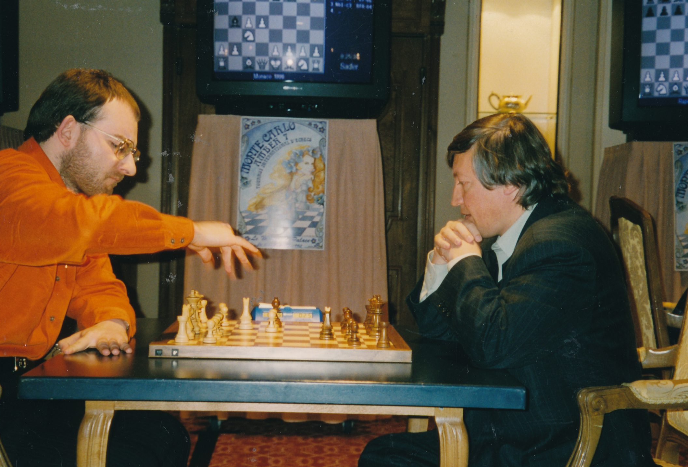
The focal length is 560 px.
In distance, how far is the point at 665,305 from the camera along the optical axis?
295 centimetres

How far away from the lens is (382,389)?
1115 millimetres

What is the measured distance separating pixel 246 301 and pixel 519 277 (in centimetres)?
78

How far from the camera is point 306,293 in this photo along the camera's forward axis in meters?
3.26

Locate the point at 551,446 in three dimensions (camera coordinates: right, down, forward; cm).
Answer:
(46, 48, 124)

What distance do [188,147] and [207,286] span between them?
3.62 ft

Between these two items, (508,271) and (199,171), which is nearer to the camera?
(508,271)

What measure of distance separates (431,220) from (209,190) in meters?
1.53

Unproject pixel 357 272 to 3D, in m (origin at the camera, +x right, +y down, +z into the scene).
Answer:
(0.08, 0.23, 3.26)

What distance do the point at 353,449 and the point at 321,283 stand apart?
0.93 metres

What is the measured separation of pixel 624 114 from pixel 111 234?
318cm

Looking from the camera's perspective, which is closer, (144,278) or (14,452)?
(14,452)

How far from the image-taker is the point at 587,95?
3.88 m

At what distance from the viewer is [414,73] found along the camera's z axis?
3.85 meters

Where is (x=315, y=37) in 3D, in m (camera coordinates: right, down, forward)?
(-0.16, -1.10, 3.18)

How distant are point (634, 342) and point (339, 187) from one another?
209 centimetres

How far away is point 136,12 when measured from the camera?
3.72 meters

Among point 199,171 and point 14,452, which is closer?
point 14,452

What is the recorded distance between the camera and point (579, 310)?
127 centimetres

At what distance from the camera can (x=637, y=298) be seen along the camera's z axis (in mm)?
2676

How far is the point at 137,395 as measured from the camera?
1.10 metres
